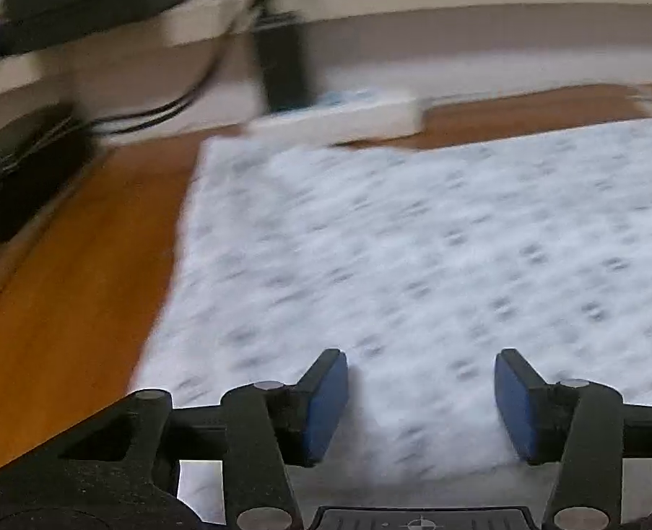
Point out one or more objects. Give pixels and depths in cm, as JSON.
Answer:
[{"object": "patterned white garment", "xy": [555, 256], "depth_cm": 22.3}, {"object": "wooden table", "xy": [49, 313], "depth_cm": 27.2}]

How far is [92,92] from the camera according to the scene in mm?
447

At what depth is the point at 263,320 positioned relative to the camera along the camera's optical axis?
0.219 m

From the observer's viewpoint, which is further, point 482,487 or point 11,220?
point 11,220

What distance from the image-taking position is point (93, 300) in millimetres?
277

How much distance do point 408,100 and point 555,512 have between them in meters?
0.352

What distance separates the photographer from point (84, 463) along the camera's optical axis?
0.243ft

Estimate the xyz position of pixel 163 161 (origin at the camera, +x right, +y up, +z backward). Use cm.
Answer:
(-13.4, 8.1, -42.2)

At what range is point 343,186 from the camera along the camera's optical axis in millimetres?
298

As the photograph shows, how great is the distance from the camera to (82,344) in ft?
0.811

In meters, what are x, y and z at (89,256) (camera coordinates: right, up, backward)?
(-0.148, 0.003, -0.316)

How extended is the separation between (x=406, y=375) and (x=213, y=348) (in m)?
0.075

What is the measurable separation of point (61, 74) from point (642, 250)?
0.438m

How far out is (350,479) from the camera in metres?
0.158

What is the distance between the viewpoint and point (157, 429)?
9.0 cm

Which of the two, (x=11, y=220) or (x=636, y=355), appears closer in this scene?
(x=636, y=355)

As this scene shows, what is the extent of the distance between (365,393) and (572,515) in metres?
0.125

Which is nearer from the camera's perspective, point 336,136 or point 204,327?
point 204,327
